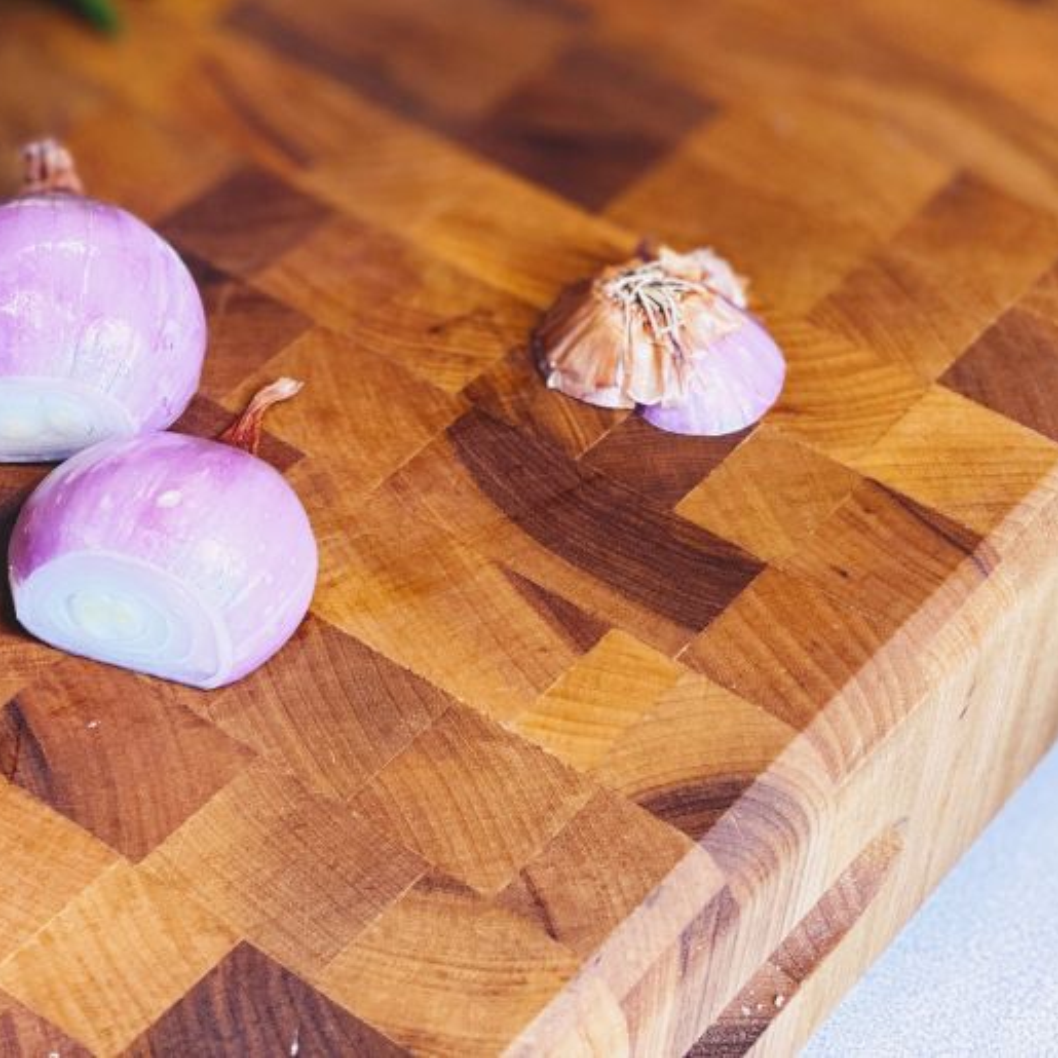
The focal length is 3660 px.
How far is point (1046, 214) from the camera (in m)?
0.603
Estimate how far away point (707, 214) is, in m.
0.606
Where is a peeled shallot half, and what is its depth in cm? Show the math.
Location: (169, 553)
Opposite edges: (7, 578), (309, 529)
Span in pixels = √((309 - 7)² + (578 - 529)²) = 306 px
Actual span ≈ 4.4 cm
Distance = focal length × actual span / span in pixels = 3660 × 4.4 / 306 = 52.6 cm
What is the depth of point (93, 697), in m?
0.526
